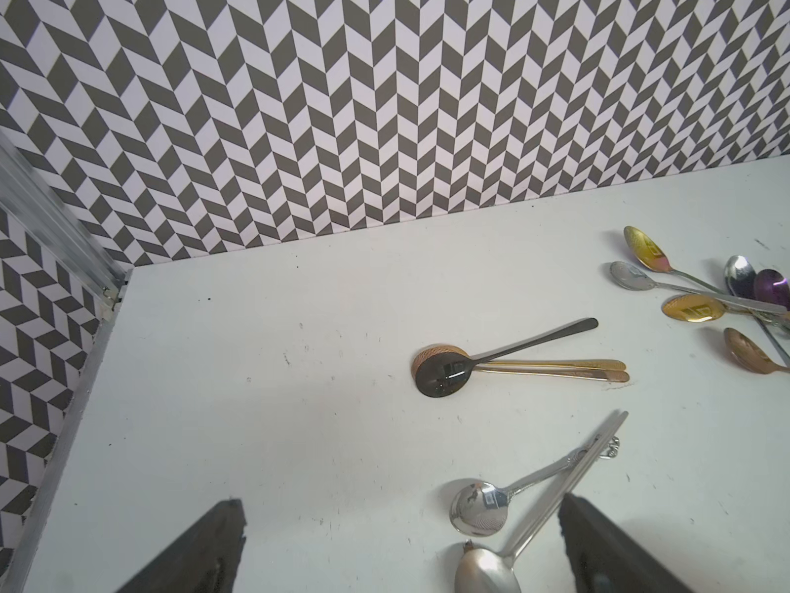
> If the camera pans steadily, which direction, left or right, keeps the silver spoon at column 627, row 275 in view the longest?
right
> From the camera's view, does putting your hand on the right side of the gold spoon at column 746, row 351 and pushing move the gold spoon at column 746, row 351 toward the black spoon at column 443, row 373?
yes
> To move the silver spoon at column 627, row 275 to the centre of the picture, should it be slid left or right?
left
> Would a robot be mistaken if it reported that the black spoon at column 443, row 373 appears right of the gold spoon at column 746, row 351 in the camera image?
yes
